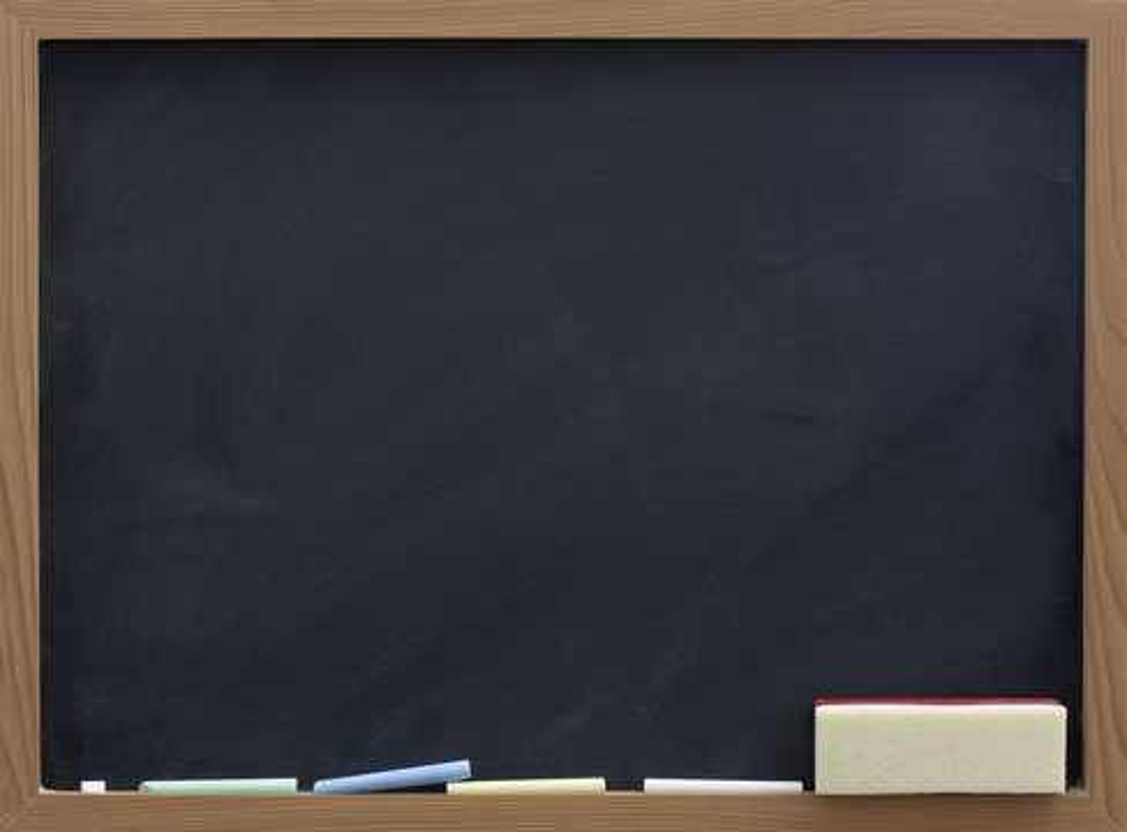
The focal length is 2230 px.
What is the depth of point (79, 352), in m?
1.151
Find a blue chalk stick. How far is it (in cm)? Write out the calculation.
Position in the image: (396, 780)
Edge pixels: (315, 789), (467, 770)
Span in pixels = sqrt((467 - 315)^2 + (789 - 770)^2) = 153 px
Real span: about 7.9 cm
Depth = focal length * real span / span in pixels = 2230 * 7.9 / 153 = 115.1 cm
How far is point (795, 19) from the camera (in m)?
1.139
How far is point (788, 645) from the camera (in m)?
1.150
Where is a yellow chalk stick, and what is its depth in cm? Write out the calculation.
Position in the image: (532, 786)
Edge pixels: (446, 789), (606, 784)
Span in pixels = sqrt((606 - 446)^2 + (789 - 784)^2) = 160 px
Real span: about 8.2 cm
Depth = focal length * real span / span in pixels = 2230 * 8.2 / 160 = 114.3 cm
